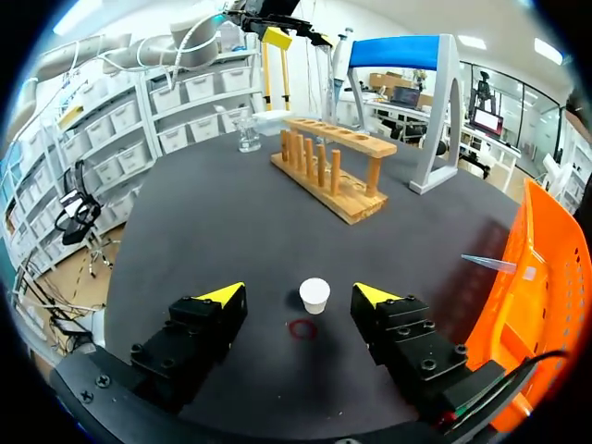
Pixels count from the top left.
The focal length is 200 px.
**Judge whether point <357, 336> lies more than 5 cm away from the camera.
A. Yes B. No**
A

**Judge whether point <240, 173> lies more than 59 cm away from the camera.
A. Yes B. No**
B

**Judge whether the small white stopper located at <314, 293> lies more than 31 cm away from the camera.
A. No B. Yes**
A

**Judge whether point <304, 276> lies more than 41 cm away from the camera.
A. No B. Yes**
A

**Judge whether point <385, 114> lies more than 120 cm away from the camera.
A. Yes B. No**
A

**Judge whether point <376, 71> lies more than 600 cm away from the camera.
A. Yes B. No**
B

